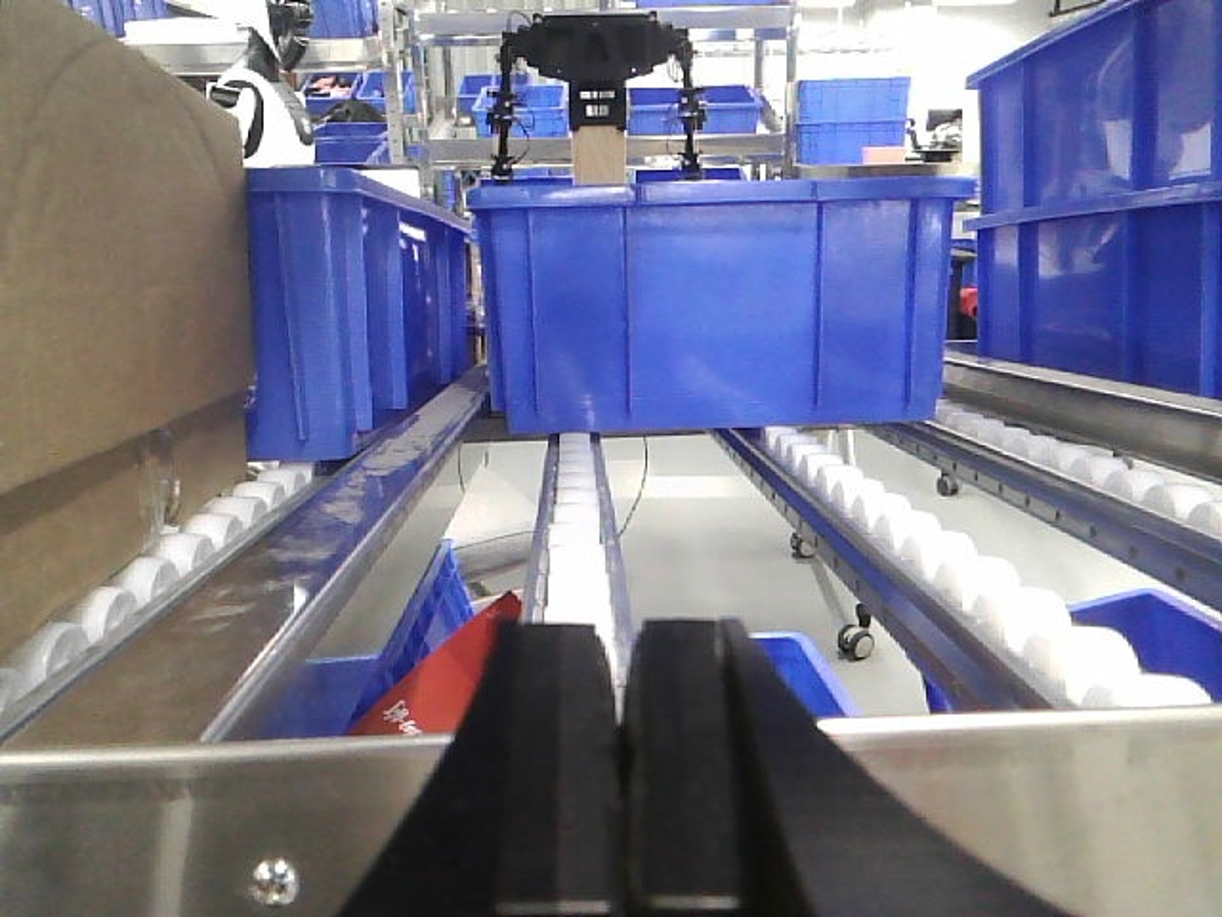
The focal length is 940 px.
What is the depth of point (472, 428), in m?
0.725
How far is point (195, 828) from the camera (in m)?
0.186
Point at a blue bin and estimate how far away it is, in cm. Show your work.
Location: (715, 298)
Endpoints: (490, 306), (946, 304)
Size in the image = √((946 − 490)² + (306 − 304)²) = 456 px
Physical size ≈ 33.0 cm
Distance from the camera = focal length × physical size / size in the image = 940 × 33.0 / 456 = 68.0 cm
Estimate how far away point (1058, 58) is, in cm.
81.7
